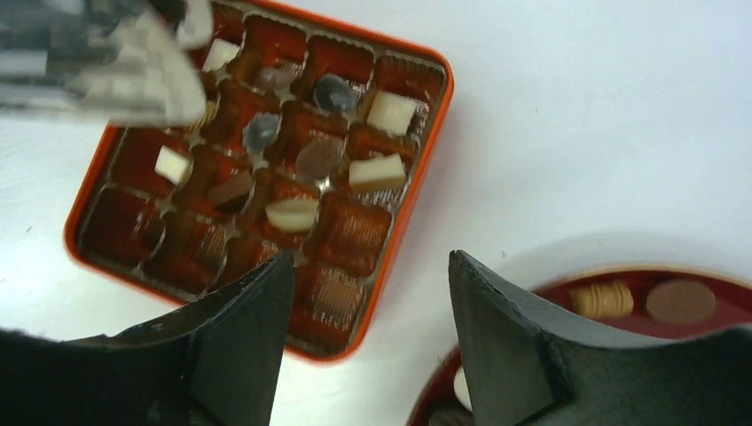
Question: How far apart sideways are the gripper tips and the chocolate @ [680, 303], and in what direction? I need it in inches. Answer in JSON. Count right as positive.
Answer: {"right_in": 7.1}

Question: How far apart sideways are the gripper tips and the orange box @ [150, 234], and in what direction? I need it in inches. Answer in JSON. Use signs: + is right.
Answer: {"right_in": -5.4}

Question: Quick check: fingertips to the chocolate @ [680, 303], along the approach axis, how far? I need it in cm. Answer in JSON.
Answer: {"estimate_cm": 1.9}

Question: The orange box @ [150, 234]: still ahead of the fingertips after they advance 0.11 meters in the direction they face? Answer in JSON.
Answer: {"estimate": false}

